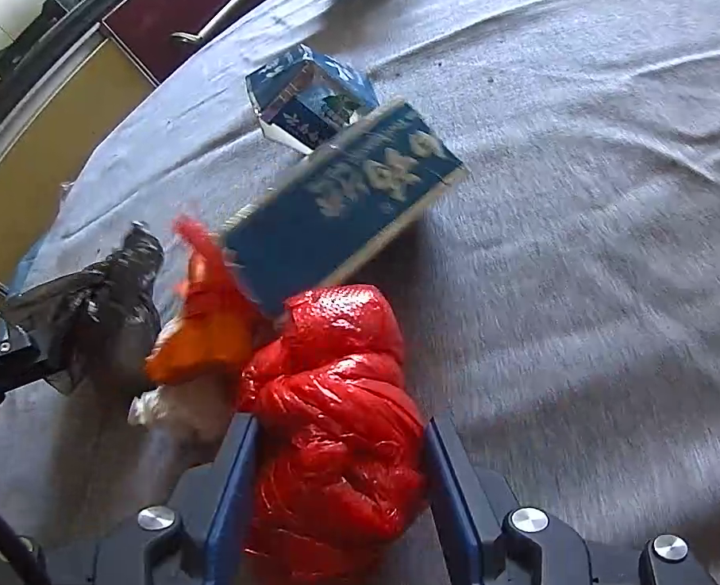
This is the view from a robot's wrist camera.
### What is the direct line distance between the black bag at (106,302) and the white tissue at (170,406)?
~2.9 in

### Which has the lower depth value, the knotted red plastic bag at (321,358) or the surface at (637,215)?
The knotted red plastic bag at (321,358)

### Compute the depth of the white tissue at (170,406) in camera coordinates.
~6.8 in

### Let me check the distance from the long blue carton at (344,207) to the round table at (686,255).
~4.7 in

### Compute the depth of the smaller blue carton at (309,96) in camera coordinates.
~8.8 in

### distance the surface at (423,178) and the knotted red plastic bag at (321,358)
~3.0 in

### The orange bag at (202,342) to the surface at (637,215), how far?
~6.5 in

